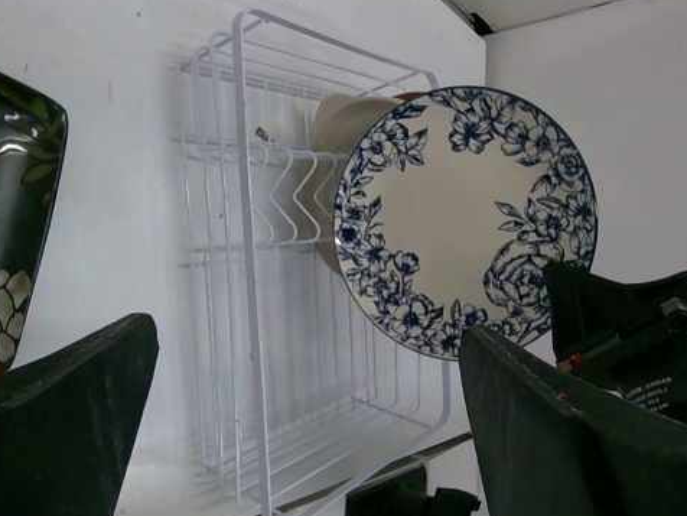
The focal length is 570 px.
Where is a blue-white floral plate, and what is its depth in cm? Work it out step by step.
Position in the image: (466, 188)
Endpoints: (337, 248), (594, 192)
Size in pixels = sqrt((594 - 337)**2 + (248 - 192)**2) = 263 px
Physical size ~ 20.5 cm
Depth = focal length * physical size / size in pixels = 570 * 20.5 / 263 = 44.4 cm
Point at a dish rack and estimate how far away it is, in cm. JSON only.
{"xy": [309, 401], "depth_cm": 64.1}
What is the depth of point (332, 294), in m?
0.67
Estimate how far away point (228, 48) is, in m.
0.54
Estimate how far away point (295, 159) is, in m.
0.61
